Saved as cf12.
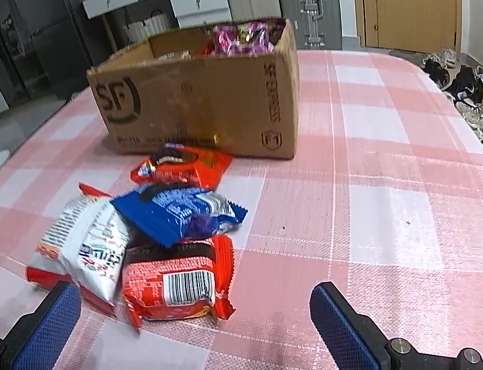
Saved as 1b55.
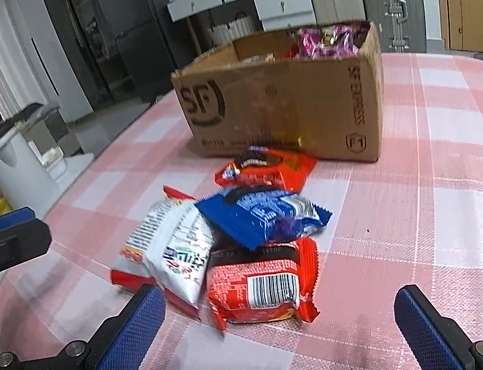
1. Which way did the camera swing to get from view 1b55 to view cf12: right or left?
Right
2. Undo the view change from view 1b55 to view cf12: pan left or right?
Left
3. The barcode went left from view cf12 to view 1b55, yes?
No
